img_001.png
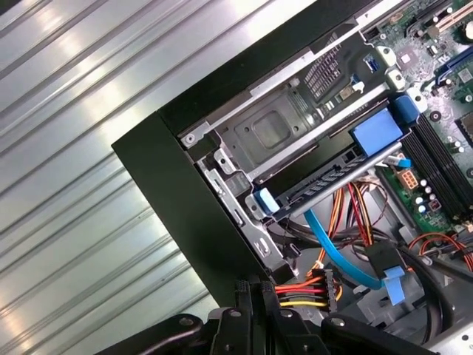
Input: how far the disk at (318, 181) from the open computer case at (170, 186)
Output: 9.5 cm
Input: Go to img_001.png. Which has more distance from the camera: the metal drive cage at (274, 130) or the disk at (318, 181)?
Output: The metal drive cage
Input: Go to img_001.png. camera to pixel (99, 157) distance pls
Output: 35.8 cm
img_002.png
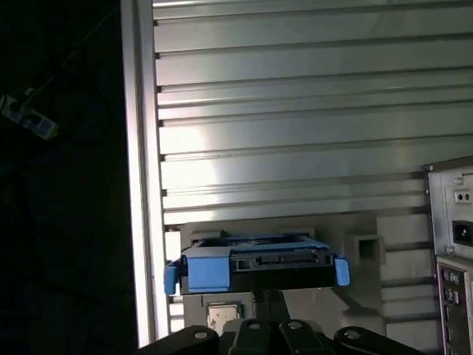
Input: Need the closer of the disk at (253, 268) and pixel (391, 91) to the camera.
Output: The disk at (253, 268)
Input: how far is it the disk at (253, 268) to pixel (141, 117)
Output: 24.8 cm
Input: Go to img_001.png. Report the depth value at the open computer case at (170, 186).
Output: 17.6 cm
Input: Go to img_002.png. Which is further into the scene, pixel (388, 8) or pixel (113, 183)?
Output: Pixel (113, 183)
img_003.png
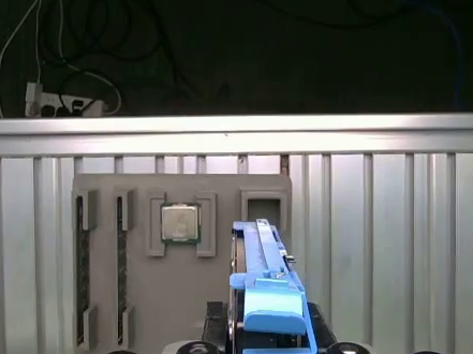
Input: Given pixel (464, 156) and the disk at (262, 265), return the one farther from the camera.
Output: Pixel (464, 156)
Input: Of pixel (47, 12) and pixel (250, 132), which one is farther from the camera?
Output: Pixel (47, 12)
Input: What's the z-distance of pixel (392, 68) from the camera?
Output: 121.6 cm
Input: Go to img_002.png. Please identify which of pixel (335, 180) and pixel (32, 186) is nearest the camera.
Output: Pixel (335, 180)
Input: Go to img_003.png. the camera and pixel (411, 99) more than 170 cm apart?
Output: No
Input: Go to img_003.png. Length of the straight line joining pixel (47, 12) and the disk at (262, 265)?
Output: 131.3 cm
